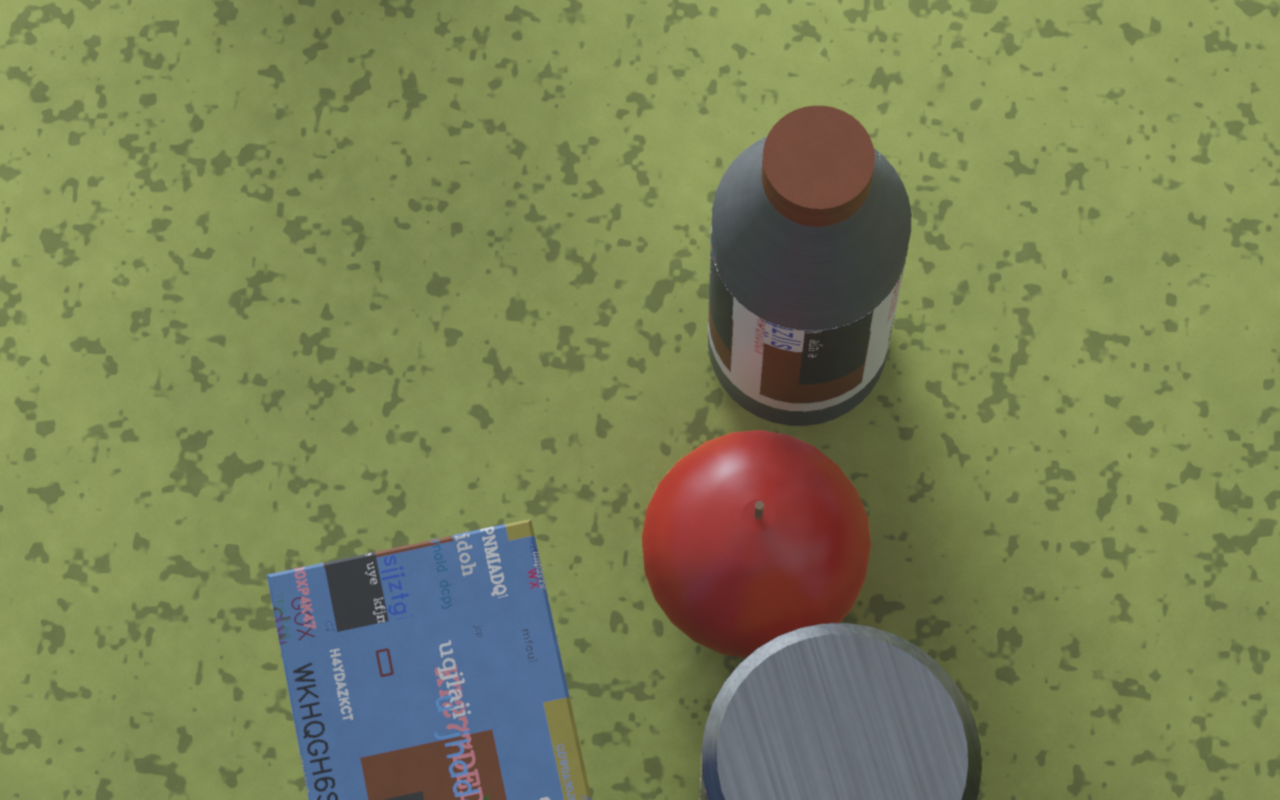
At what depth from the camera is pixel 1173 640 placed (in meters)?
0.931

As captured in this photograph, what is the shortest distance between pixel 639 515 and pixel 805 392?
0.066 meters

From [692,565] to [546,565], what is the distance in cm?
7.2

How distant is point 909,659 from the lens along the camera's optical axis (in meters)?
0.817

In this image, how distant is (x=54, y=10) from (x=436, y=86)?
0.128 meters

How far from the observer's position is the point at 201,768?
36.28 inches

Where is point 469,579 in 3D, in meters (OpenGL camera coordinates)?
(-0.035, -0.037, -0.637)

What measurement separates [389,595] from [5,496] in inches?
13.55

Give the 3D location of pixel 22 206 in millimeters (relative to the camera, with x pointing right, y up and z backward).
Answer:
(-196, 62, -980)

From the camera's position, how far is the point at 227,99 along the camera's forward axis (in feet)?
3.250

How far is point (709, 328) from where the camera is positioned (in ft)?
3.083

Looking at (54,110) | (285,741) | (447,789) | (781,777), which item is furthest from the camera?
(54,110)

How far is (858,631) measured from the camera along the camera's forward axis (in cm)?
82.1

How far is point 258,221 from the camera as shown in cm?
97.7

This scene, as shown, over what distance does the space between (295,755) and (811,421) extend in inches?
7.37

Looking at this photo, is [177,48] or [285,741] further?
[177,48]

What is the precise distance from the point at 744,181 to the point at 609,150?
13.8 centimetres

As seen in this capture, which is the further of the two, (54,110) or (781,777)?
(54,110)

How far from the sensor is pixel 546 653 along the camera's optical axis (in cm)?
63.2

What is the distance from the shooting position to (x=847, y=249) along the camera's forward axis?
84.3cm

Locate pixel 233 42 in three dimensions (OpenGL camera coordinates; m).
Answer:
(-0.131, 0.116, -0.997)

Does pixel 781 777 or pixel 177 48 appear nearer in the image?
pixel 781 777

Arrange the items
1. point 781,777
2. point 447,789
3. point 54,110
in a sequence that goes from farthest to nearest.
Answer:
point 54,110 > point 781,777 > point 447,789
